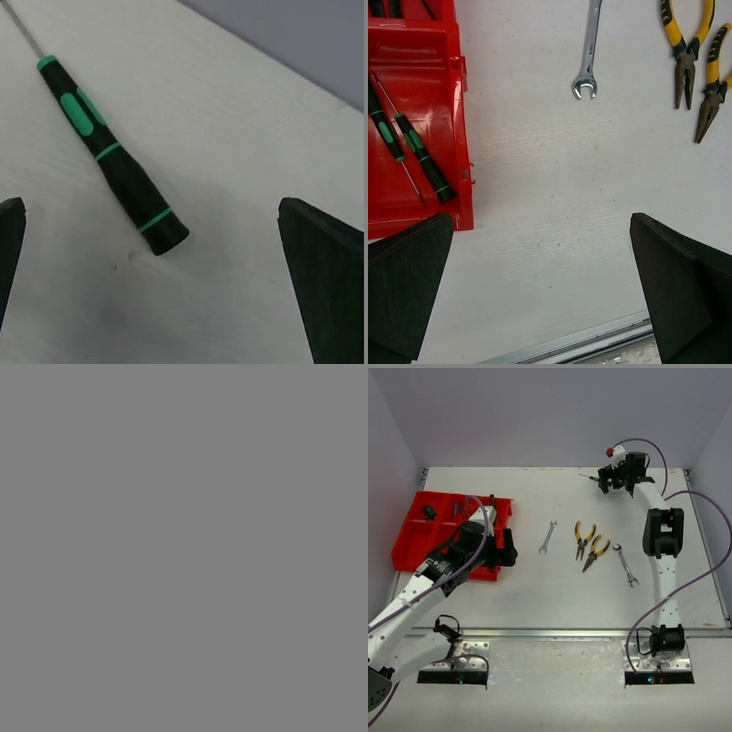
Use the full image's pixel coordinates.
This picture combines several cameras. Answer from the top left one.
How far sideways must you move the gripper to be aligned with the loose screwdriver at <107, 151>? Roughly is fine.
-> left: 2 cm
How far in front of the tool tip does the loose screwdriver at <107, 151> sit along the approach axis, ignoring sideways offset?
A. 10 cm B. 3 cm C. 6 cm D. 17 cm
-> B.
